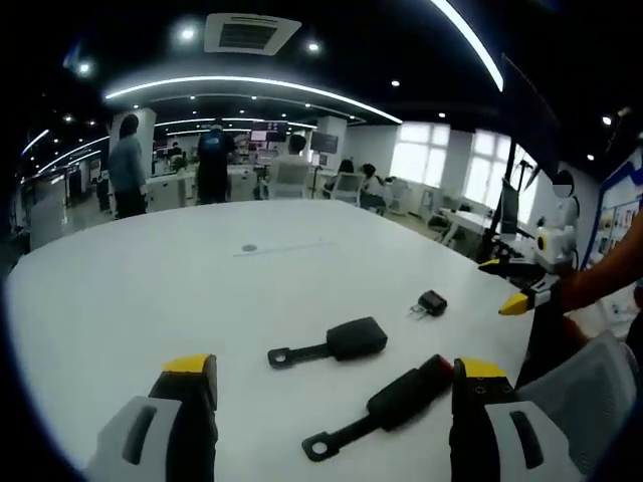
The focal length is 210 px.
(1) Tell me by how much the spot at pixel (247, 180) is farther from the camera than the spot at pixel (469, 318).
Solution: roughly 2.67 m
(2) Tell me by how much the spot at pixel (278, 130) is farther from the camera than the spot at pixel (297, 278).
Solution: roughly 2.88 m
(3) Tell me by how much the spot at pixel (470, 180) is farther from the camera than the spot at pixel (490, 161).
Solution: roughly 0.50 m
